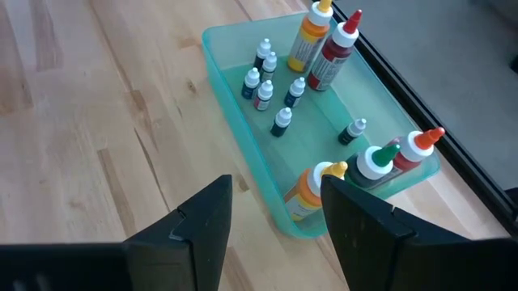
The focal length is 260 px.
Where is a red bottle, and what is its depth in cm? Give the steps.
Position in the image: (337, 48)
Edges: (325, 42), (348, 57)
Span in the image = √((348 − 325)² + (57 − 42)²) = 27 px
Real span ≈ 3.2 cm
Depth = focal length × real span / span in the image = 260 × 3.2 / 27 = 30.8 cm
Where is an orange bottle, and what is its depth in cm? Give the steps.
Position in the image: (313, 29)
Edges: (299, 29), (323, 40)
Span in the image = √((323 − 299)² + (40 − 29)²) = 26 px
Real span ≈ 3.3 cm
Depth = focal length × real span / span in the image = 260 × 3.3 / 26 = 33.0 cm
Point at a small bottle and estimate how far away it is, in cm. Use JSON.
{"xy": [354, 128], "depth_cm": 31.3}
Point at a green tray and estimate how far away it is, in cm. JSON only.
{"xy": [358, 98], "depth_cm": 37.7}
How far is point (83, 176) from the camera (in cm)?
26.7
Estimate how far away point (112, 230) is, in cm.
25.0
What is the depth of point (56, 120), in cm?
28.8
